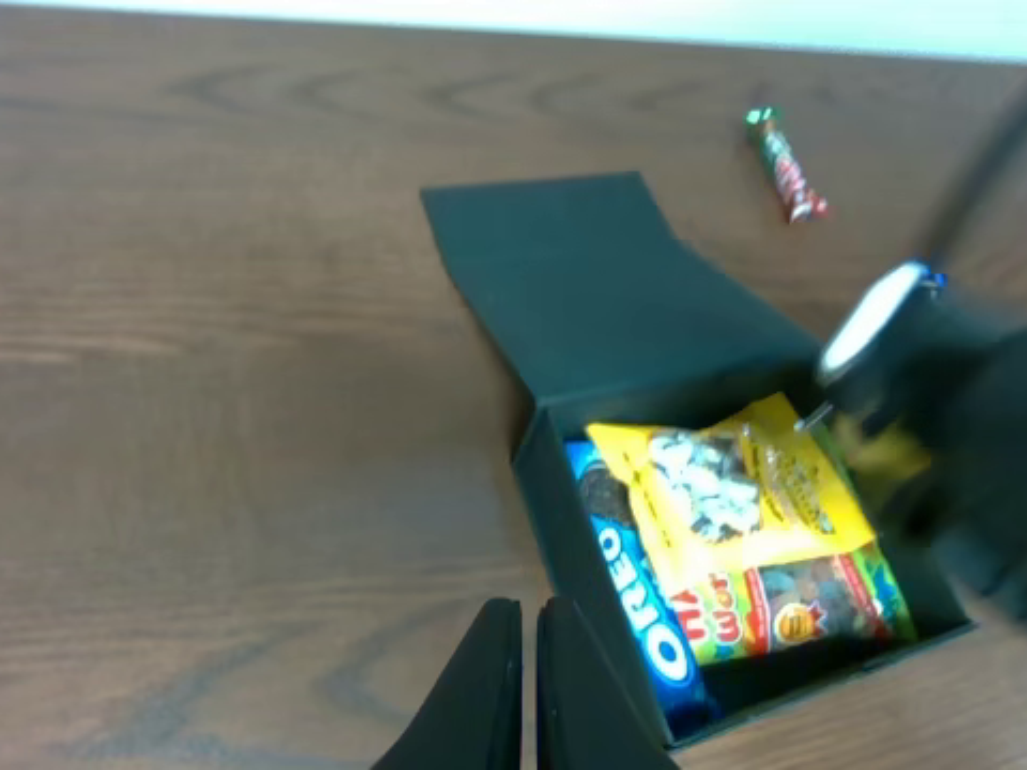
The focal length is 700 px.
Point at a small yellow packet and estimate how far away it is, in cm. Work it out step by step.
Position in the image: (741, 495)
Opposite edges: (717, 424), (750, 568)
Size in pixels = √((750 - 717)² + (568 - 424)²) = 148 px
Actual size ≈ 9.0 cm
Depth = focal length × actual size / size in pixels = 700 × 9.0 / 148 = 42.6 cm
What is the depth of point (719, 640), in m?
0.40
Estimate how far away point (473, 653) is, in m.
0.07
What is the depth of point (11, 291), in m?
0.44
